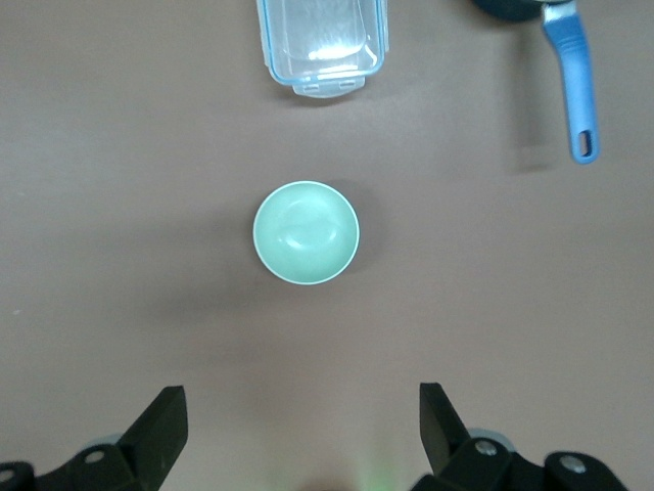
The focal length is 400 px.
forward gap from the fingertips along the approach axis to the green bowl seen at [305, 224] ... 15.3 in
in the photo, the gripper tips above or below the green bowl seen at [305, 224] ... below
